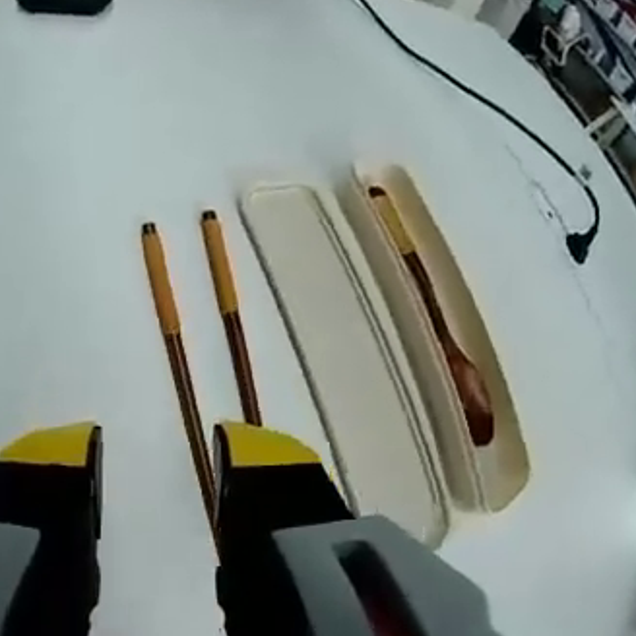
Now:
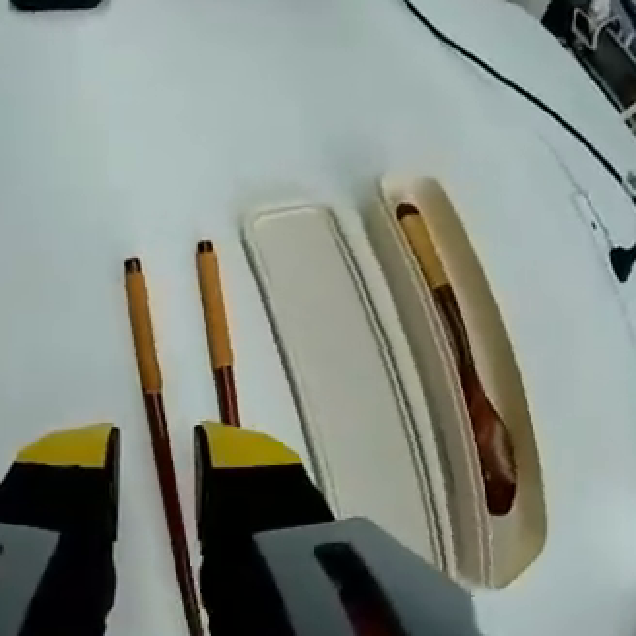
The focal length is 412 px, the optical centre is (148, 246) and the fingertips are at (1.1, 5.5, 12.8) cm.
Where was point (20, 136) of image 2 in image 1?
[35, 123]
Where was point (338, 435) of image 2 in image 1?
[332, 373]
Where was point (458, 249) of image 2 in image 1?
[424, 225]
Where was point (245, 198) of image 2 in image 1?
[240, 178]
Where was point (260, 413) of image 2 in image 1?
[265, 353]
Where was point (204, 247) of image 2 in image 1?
[208, 215]
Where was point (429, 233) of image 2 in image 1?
[397, 211]
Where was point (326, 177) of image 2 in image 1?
[308, 165]
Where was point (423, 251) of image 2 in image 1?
[393, 225]
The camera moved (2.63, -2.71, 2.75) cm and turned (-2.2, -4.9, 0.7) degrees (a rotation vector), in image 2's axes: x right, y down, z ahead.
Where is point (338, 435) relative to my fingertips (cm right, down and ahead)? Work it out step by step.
Same point in image 1: (332, 373)
Lens distortion: too large to triangulate
Depth ~ 15.7 cm
Right of the camera ~ 8.6 cm
Down from the camera ~ 8.5 cm
From the fingertips = (right, down, depth) - fingertips = (8.6, 8.5, 15.7) - (1.1, 5.5, 12.8) = (7.5, 3.0, 2.9) cm
Between the fingers? no
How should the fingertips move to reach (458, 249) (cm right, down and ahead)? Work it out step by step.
Same point in image 1: (424, 225)
Lens distortion: too large to triangulate
Depth ~ 18.2 cm
Right of the camera ~ 17.3 cm
Down from the camera ~ 0.2 cm
From the fingertips = (right, down, depth) - fingertips = (17.3, 0.2, 18.2) - (1.1, 5.5, 12.8) = (16.2, -5.3, 5.4) cm
Between the fingers? no
